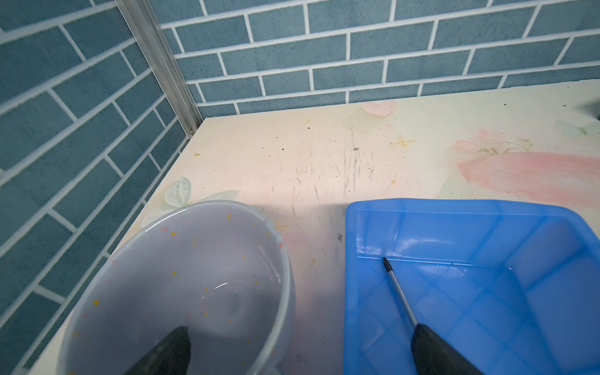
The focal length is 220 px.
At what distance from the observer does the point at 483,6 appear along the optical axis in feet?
1.013

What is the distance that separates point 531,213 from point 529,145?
0.184m

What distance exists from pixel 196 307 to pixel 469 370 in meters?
0.173

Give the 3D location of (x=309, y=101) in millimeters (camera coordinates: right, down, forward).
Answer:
(18, -151, 428)

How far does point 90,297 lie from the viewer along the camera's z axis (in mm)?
119

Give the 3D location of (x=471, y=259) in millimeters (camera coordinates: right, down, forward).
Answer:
(135, 53, 174)

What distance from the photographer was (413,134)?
12.09 inches

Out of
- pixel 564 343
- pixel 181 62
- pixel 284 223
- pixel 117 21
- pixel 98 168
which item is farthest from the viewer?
pixel 181 62

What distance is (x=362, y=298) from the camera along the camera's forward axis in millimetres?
170

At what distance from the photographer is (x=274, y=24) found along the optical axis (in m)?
0.356

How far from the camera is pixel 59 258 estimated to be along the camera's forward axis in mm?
252

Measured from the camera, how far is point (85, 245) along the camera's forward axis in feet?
0.916

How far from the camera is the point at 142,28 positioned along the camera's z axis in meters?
0.356

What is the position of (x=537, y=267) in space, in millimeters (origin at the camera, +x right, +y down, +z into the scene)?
(161, 51, 149)

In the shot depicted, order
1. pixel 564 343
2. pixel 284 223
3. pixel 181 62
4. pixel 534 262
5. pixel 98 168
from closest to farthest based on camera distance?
pixel 564 343 < pixel 534 262 < pixel 284 223 < pixel 98 168 < pixel 181 62

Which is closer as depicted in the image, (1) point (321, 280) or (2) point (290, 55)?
(1) point (321, 280)

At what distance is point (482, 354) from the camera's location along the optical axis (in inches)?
5.41

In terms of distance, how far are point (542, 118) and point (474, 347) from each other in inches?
12.25

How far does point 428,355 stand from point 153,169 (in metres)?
0.440

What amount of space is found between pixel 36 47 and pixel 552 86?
67.5 centimetres

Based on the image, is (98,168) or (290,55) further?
(290,55)

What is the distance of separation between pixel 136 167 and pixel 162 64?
0.170 meters

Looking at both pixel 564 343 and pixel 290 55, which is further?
pixel 290 55
